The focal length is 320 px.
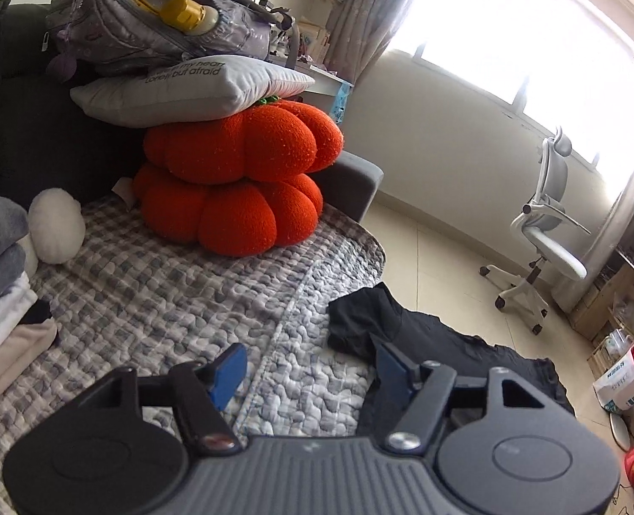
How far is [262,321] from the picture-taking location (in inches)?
16.61

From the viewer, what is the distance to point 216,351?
359 millimetres

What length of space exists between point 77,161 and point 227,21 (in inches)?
14.19

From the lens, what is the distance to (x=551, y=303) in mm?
2034

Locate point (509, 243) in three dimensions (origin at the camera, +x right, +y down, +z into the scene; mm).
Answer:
(1503, -131, 2145)

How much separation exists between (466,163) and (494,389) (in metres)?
2.317

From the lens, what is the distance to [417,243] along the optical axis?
195.2 cm

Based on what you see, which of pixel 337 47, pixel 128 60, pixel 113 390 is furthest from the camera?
pixel 337 47

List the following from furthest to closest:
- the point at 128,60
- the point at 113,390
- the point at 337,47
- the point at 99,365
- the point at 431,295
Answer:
the point at 337,47 > the point at 431,295 > the point at 128,60 > the point at 99,365 > the point at 113,390

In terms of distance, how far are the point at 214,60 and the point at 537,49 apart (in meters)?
2.400

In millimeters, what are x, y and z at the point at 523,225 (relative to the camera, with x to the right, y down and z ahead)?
(1202, -204, 1556)

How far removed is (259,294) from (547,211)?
1.680 meters

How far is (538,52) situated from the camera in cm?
148.7

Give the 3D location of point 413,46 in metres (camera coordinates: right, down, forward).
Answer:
(0.671, -1.478, 1.769)

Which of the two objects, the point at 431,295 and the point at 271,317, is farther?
the point at 431,295

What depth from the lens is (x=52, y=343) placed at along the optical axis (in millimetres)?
273

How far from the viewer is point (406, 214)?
2.299 meters

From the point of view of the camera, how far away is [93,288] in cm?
36.4

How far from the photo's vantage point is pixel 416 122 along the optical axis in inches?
78.99

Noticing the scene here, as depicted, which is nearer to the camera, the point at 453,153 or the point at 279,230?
the point at 279,230

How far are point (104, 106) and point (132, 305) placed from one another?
0.352m

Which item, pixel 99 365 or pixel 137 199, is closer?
pixel 99 365

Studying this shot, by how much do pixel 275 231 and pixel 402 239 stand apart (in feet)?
4.988
